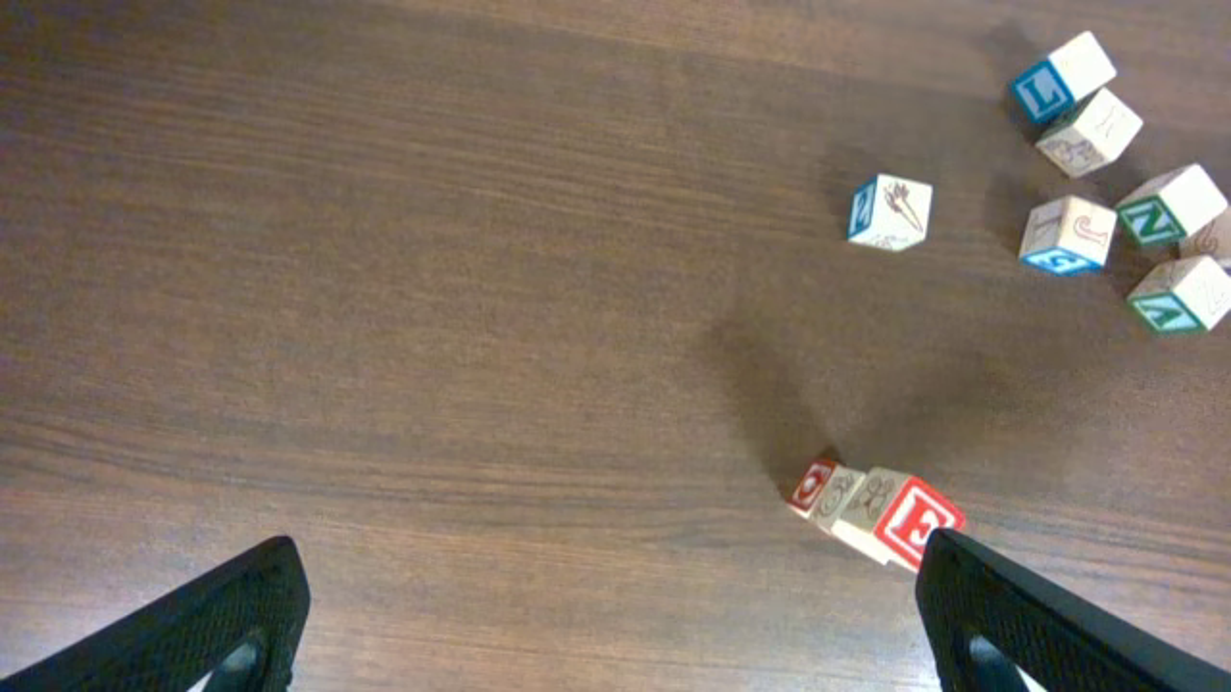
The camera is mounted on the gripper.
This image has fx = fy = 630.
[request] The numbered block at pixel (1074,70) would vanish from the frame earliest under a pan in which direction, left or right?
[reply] left
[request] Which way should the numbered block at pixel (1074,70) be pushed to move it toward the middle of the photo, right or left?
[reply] left
